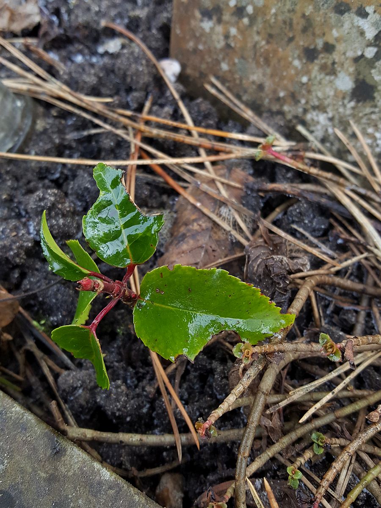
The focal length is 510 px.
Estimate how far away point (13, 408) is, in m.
0.151
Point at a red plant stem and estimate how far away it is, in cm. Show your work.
Position in the image: (103, 314)
Edge pixels: (89, 329), (120, 295)
Apparent size = sqrt((120 - 89)^2 + (329 - 295)^2) = 46 px
Real size ≈ 1.3 cm
Depth = focal length * real size / apparent size = 510 * 1.3 / 46 = 14.4 cm
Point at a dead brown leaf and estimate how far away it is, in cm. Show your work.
Position in the image: (202, 229)
Edge pixels: (170, 266), (238, 169)
Apparent size = sqrt((238 - 170)^2 + (266 - 169)^2) = 118 px
Real size ≈ 4.4 cm
Depth = focal length * real size / apparent size = 510 * 4.4 / 118 = 19.0 cm
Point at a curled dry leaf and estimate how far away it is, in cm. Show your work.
Position in the image: (273, 266)
Edge pixels: (264, 228), (283, 308)
Apparent size = sqrt((283 - 264)^2 + (308 - 228)^2) = 82 px
Real size ≈ 2.8 cm
Depth = focal length * real size / apparent size = 510 * 2.8 / 82 = 17.4 cm
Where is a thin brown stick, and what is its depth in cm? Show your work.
Position in the image: (147, 437)
Edge pixels: (67, 437), (259, 435)
Apparent size = sqrt((259 - 67)^2 + (437 - 435)^2) = 192 px
Real size ≈ 6.0 cm
Depth = focal length * real size / apparent size = 510 * 6.0 / 192 = 15.9 cm
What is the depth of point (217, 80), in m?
0.231
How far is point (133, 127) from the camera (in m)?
0.220
